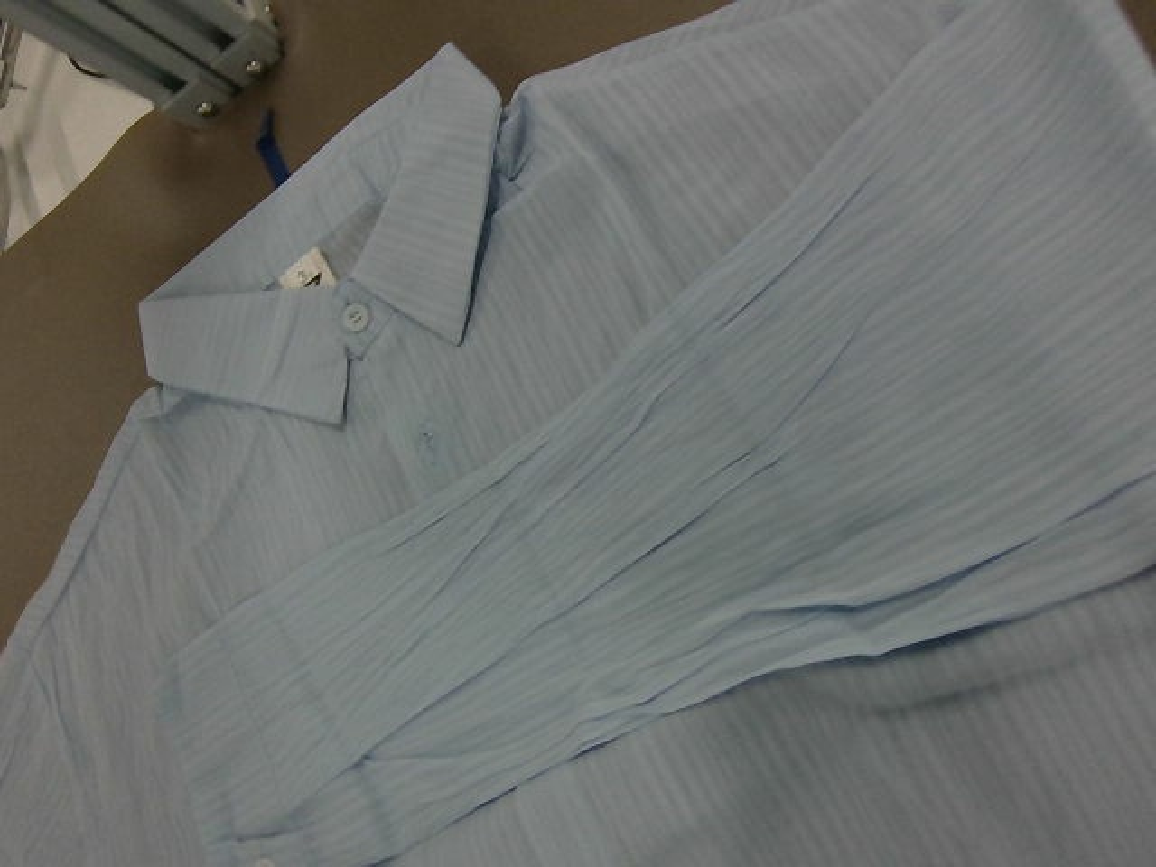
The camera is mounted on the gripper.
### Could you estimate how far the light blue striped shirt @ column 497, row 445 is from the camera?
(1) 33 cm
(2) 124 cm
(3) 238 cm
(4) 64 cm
(1) 33 cm

